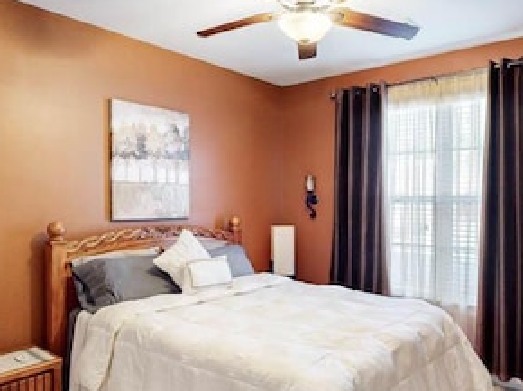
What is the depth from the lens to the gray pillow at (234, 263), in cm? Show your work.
Edge pixels: (221, 245), (251, 275)
Actual span across the view: about 34.3 cm
Span in the image = sqrt((251 - 221)^2 + (275 - 245)^2) = 42 px
Focal length: about 450 px
Distance = focal length * actual span / span in the image = 450 * 34.3 / 42 = 367.5 cm
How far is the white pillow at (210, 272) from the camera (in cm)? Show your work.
Edge pixels: (181, 279), (230, 268)
Actual span across the view: about 35.0 cm
Span in the image = sqrt((230 - 181)^2 + (279 - 268)^2) = 50 px
Distance = focal length * actual span / span in the image = 450 * 35.0 / 50 = 315.0 cm
